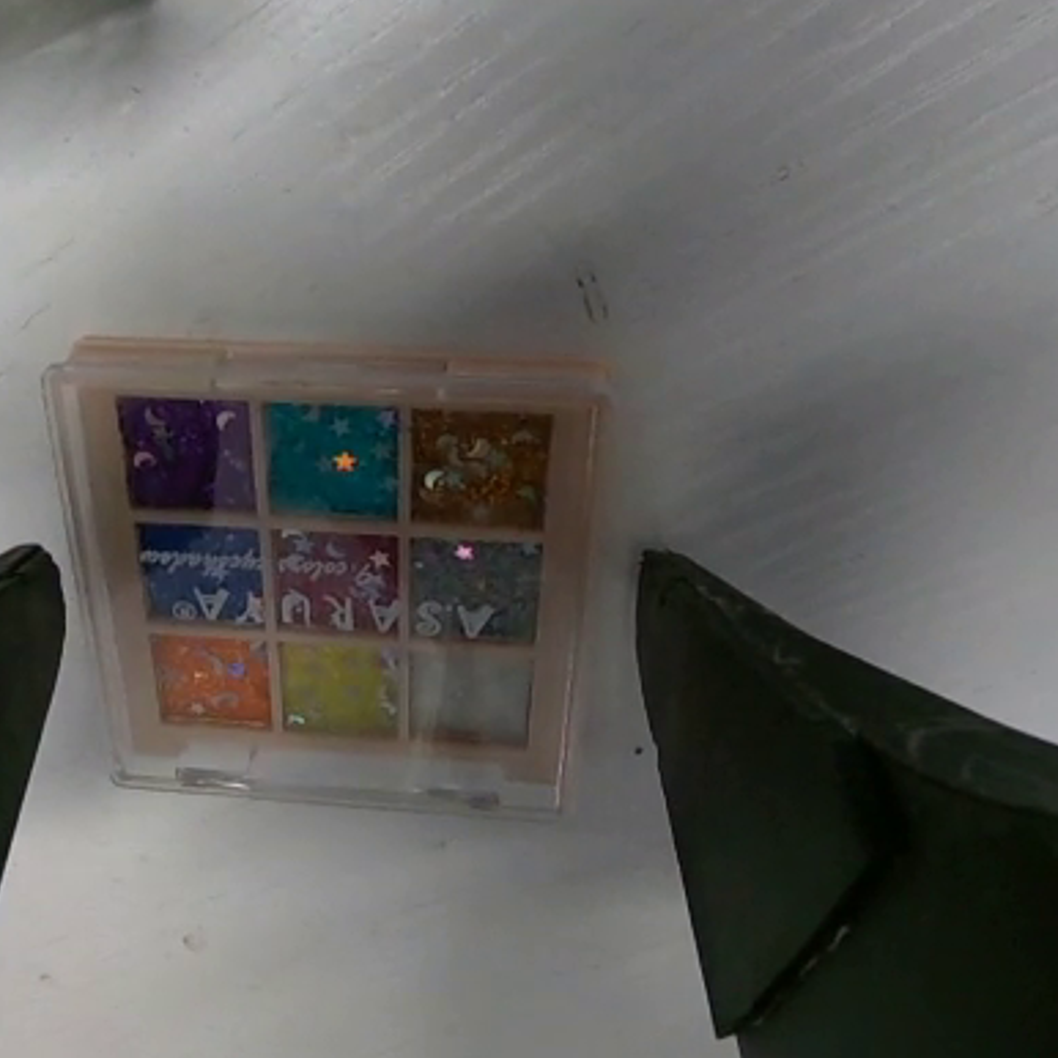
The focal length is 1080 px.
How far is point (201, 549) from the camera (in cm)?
15.1
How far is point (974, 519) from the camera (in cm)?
14.0
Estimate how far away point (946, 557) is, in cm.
14.4
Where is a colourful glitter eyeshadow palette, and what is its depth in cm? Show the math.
Position in the image: (333, 552)
Edge pixels: (75, 561), (582, 590)
Size in the image = √((582 − 75)² + (590 − 561)²) = 508 px
Actual size ≈ 7.3 cm
Distance = focal length × actual size / size in the image = 1080 × 7.3 / 508 = 15.5 cm
